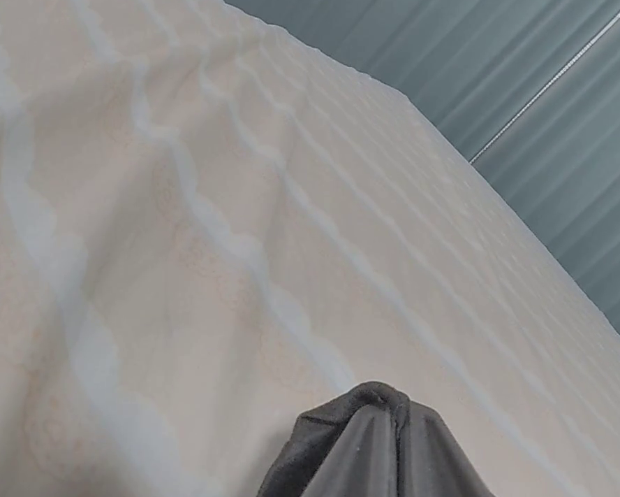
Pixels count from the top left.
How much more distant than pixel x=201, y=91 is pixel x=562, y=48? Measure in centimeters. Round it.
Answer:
73 cm
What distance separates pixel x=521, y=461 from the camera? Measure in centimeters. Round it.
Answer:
17 cm
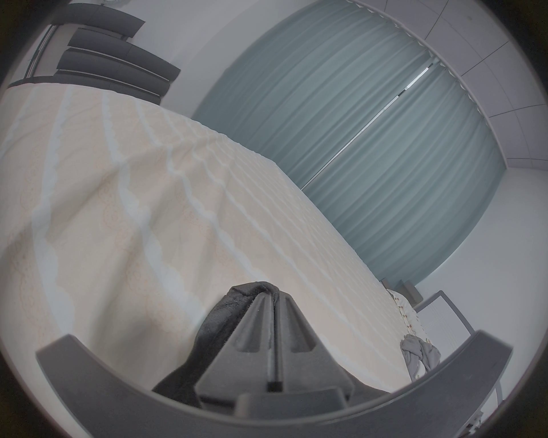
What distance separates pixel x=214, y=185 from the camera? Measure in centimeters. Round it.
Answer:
22 cm
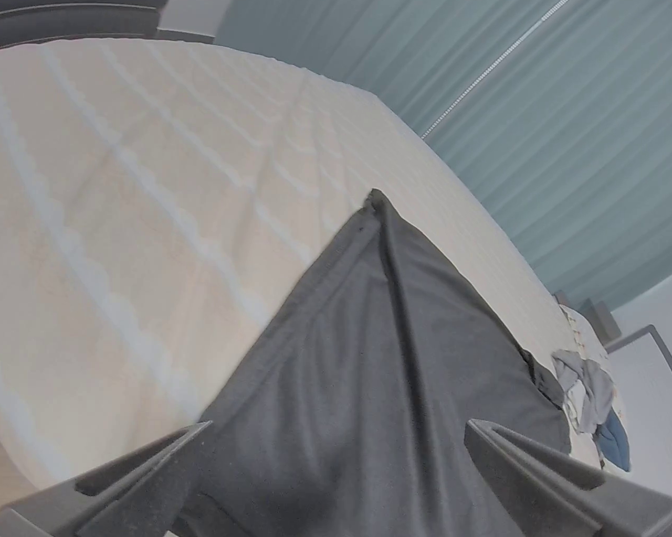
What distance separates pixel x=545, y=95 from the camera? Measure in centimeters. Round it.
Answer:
107 cm
